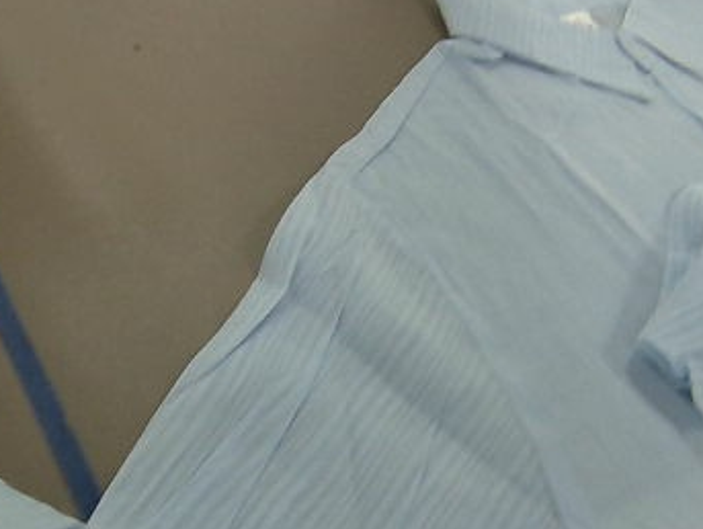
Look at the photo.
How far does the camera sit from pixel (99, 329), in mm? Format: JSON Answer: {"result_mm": 357}
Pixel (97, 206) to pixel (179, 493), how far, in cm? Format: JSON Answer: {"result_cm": 13.8}
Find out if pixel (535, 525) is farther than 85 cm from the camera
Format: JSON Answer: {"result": false}
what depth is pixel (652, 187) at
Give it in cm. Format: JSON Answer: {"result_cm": 52.4}
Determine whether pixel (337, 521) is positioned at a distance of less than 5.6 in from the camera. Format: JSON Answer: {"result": false}
